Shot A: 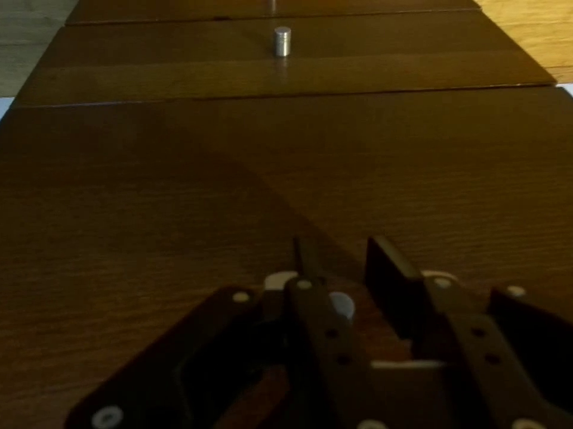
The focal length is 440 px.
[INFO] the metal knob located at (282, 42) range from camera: 31.3 centimeters.
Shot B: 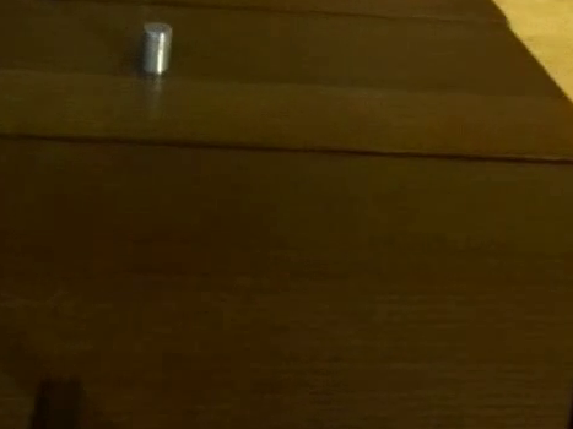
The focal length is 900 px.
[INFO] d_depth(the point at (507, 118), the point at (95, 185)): 8.7 centimeters.
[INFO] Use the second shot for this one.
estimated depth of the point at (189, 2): 43.3 centimeters.
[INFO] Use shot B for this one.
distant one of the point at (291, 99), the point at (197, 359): The point at (291, 99).
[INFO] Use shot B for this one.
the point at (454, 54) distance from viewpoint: 42.6 centimeters.
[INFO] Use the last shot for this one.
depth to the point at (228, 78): 37.4 centimeters.
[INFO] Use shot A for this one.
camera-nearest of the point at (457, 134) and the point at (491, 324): The point at (491, 324).
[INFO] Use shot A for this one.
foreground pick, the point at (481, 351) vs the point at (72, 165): The point at (481, 351).
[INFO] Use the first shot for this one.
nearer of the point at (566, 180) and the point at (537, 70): The point at (566, 180).
